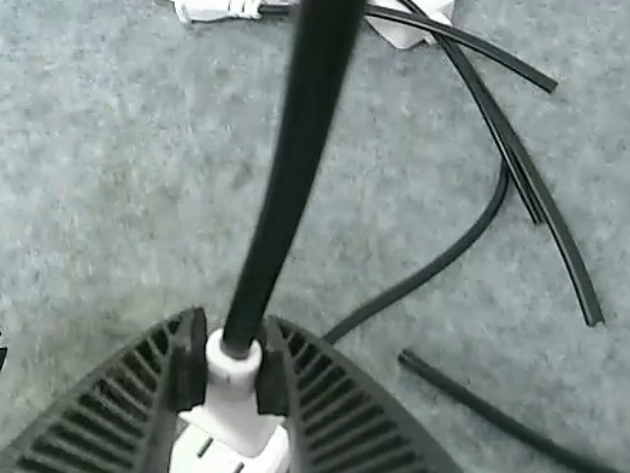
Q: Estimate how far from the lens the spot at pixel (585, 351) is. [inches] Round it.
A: It's roughly 9 inches from the lens.
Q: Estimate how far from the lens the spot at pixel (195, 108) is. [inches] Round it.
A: It's roughly 11 inches from the lens.
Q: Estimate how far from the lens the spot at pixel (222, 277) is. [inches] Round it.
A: It's roughly 9 inches from the lens.
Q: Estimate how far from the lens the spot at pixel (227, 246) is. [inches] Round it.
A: It's roughly 10 inches from the lens.
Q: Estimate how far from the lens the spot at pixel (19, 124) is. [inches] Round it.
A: It's roughly 11 inches from the lens.
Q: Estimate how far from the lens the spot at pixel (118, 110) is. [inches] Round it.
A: It's roughly 11 inches from the lens.
